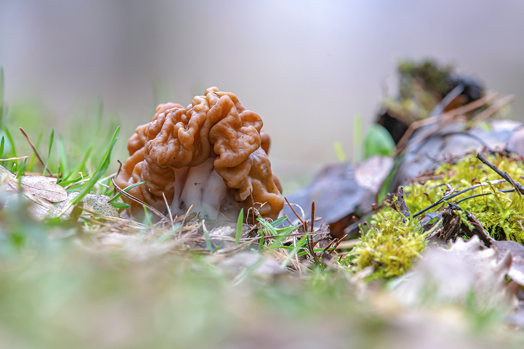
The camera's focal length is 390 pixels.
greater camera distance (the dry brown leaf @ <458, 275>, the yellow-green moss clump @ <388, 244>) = The yellow-green moss clump
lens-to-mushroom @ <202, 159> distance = 9.3 inches
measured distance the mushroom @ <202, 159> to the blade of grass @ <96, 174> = 2.4 inches
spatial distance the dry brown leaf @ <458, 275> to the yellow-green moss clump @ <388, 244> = 1.4 inches
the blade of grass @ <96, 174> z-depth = 8.4 inches
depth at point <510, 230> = 8.0 inches
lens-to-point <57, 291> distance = 4.6 inches
